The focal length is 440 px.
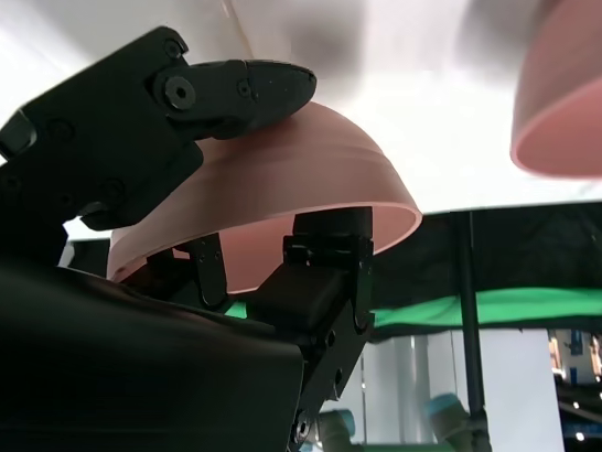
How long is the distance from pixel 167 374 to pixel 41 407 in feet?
0.055

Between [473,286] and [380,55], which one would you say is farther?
[473,286]

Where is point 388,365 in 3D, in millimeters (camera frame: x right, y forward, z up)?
(399, 1960, -635)

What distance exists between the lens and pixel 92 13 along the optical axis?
0.172 m

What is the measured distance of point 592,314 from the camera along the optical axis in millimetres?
801

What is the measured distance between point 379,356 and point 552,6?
1.972m

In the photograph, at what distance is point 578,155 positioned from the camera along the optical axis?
0.677ft

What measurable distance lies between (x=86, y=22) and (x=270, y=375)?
0.166 m

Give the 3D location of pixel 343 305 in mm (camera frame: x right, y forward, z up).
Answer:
(12, 125, -23)

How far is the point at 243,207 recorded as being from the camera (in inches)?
4.39

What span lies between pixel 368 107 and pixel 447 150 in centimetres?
9.5

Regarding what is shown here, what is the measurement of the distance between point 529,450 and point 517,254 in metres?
1.476

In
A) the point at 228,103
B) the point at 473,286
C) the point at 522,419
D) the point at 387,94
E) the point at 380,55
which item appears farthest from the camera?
the point at 522,419

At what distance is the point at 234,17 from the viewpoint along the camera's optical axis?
0.581ft

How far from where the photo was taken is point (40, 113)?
0.068 meters

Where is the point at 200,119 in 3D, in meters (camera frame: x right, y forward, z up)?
(-0.021, 0.091, 0.022)

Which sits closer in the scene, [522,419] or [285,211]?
[285,211]

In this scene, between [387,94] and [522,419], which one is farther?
[522,419]

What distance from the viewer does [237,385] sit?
0.076m

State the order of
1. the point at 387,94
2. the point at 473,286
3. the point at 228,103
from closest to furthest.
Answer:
the point at 228,103
the point at 387,94
the point at 473,286

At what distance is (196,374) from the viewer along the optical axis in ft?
0.228

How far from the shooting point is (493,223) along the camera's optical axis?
75.3 centimetres

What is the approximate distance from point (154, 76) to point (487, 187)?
0.383 metres
